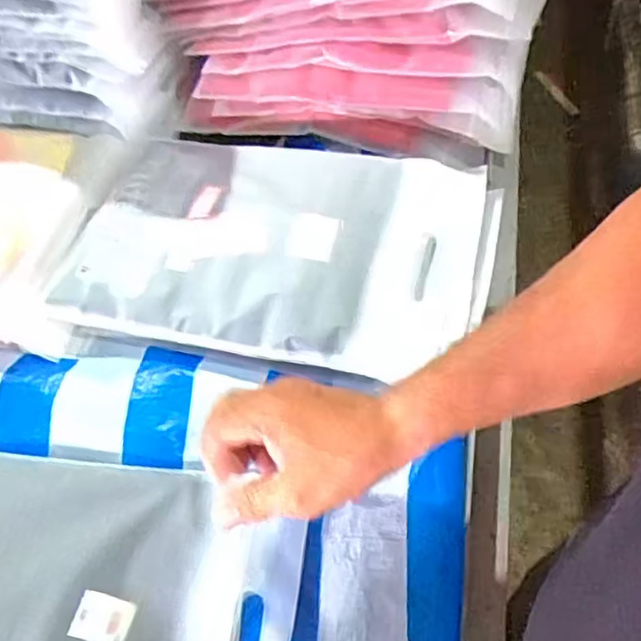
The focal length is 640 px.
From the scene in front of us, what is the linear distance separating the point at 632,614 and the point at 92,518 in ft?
1.27

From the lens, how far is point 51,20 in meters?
0.61

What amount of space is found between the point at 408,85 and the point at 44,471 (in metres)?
0.50

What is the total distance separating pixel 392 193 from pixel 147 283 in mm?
242

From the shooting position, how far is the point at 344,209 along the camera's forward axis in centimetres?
59.5

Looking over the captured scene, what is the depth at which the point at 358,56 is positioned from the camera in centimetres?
65.9

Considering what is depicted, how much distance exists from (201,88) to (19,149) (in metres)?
0.20

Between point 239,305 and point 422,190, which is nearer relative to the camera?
point 239,305

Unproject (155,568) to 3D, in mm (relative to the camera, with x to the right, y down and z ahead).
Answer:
(-121, 182, 471)

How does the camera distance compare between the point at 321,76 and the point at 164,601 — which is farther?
the point at 321,76

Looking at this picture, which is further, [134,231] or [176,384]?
[134,231]

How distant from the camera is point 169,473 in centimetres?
50.6

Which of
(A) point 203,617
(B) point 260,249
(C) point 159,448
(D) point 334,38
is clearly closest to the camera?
(A) point 203,617

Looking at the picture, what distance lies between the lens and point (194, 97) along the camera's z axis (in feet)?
2.33

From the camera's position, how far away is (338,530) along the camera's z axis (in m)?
0.47

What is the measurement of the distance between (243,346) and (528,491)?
98.7 cm

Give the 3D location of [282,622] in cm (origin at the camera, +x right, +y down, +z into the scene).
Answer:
(-2.6, 20.8, 44.4)

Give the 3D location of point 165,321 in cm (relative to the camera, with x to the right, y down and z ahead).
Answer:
(-13.6, 0.1, 56.4)

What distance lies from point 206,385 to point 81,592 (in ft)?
0.59

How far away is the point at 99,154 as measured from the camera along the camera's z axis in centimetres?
66.4

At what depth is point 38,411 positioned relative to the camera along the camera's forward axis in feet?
1.81

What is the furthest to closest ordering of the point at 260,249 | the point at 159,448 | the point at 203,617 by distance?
1. the point at 260,249
2. the point at 159,448
3. the point at 203,617

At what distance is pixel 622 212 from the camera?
0.39m
